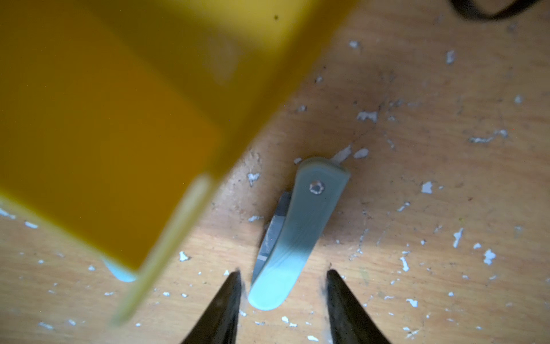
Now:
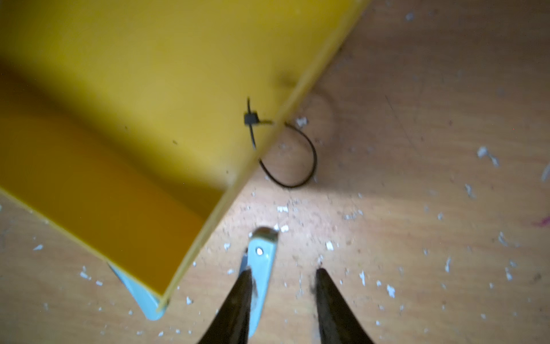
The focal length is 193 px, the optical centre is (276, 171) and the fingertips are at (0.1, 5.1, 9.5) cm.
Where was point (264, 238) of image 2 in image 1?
[327, 166]
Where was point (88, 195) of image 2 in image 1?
out of view
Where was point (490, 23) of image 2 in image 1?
out of view
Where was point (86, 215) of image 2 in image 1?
out of view
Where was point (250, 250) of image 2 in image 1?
[298, 185]
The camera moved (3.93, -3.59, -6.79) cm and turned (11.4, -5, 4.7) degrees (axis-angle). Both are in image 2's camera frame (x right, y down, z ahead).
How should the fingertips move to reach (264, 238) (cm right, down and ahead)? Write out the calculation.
In image 1: (327, 166)
Lens distortion: small
Without the rotation = (327, 166) rotated by (-11.4, 5, -4.7) degrees = (347, 200)
Disparity in x = 347 − 264 = 83 px
Pixels from centre = 347 − 276 = 71 px
Depth = (focal length × move right − pixels from centre × move ahead) / disparity = (193 × 3.93 − 71 × (-6.79)) / 83 = (758.49 − (-482.09)) / 83 = 1240.58 / 83 = 14.9 cm
Right of the camera ≈ -1.0 cm
Down from the camera ≈ 4.8 cm
Offset = (right, down, depth) − fingertips = (-1.0, 4.8, 14.9) − (0.1, 5.1, 9.5) = (-1.1, -0.3, 5.4) cm
Is that point where the fingertips would close? no
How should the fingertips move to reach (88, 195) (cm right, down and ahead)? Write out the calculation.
In image 1: out of view, so can't triangulate
Depth ≈ 11.5 cm
Right of the camera = (x − centre x) × depth / focal length = (88 − 276) × 11.5 / 193 = -11.2 cm
Down from the camera = (y − centre y) × depth / focal length = (195 − 171) × 11.5 / 193 = 1.4 cm
Offset = (right, down, depth) − fingertips = (-11.2, 1.4, 11.5) − (0.1, 5.1, 9.5) = (-11.3, -3.7, 2.0) cm
Is that point where the fingertips would close? no
